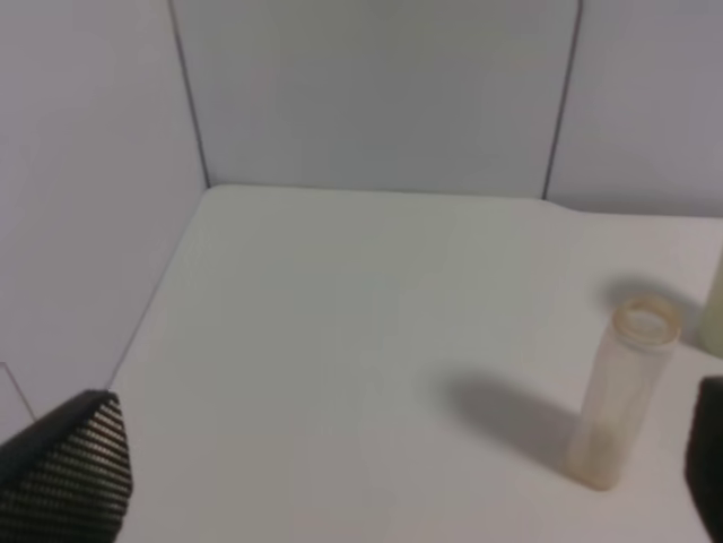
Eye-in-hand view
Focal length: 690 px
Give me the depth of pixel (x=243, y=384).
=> 567 millimeters
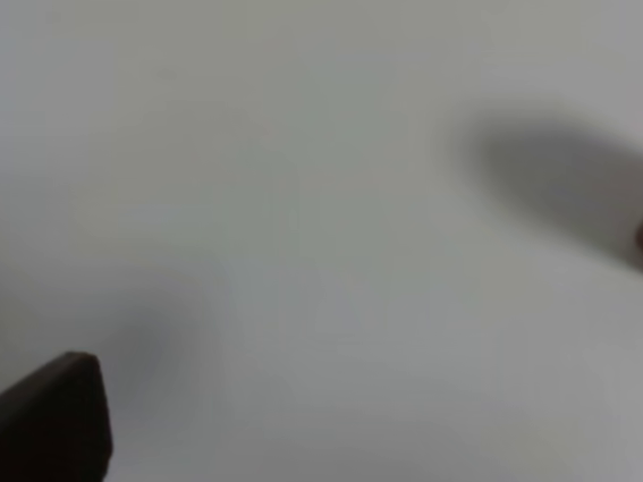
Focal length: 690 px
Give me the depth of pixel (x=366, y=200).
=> 343 millimeters
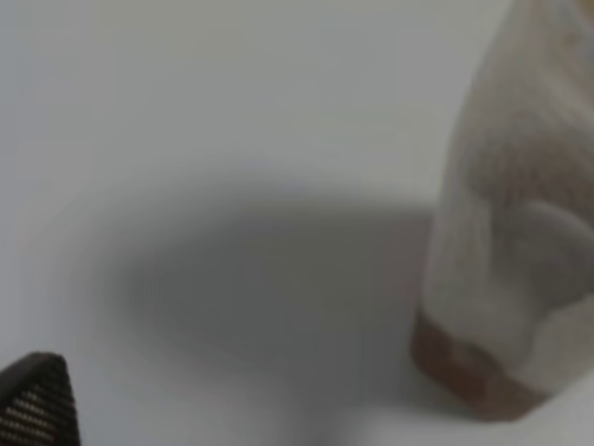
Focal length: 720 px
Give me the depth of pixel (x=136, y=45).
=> 214 millimeters
